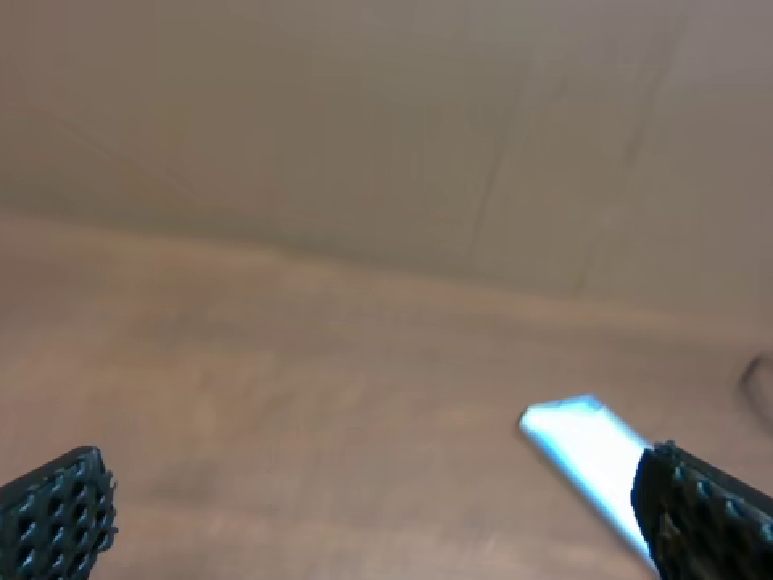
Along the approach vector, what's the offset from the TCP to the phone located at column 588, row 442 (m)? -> Approx. 0.224 m.
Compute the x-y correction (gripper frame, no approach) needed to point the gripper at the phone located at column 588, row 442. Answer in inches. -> Go 6.6 in to the right and 7.7 in down.
